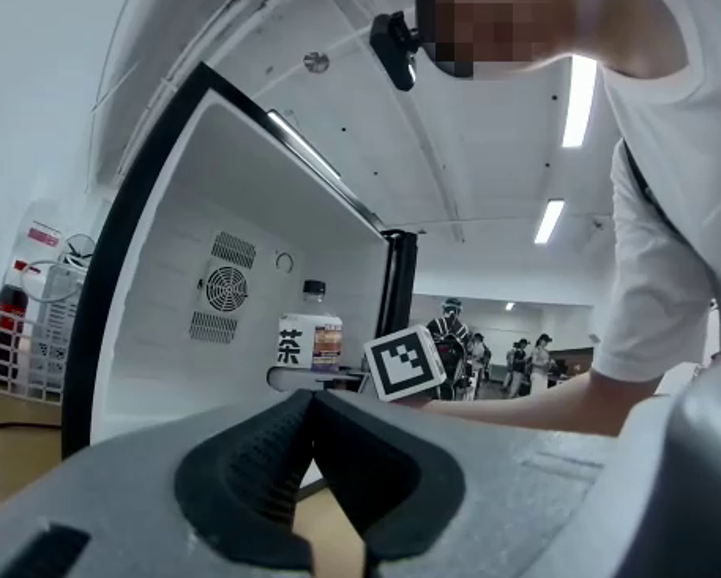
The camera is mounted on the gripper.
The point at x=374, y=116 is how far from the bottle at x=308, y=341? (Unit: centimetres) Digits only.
323.1
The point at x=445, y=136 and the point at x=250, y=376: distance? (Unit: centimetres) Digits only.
334.4
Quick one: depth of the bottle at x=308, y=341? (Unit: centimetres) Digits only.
27.3
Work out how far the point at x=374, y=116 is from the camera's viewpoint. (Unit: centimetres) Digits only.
260.6
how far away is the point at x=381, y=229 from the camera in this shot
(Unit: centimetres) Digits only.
44.3
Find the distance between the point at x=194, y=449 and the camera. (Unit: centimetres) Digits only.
5.2
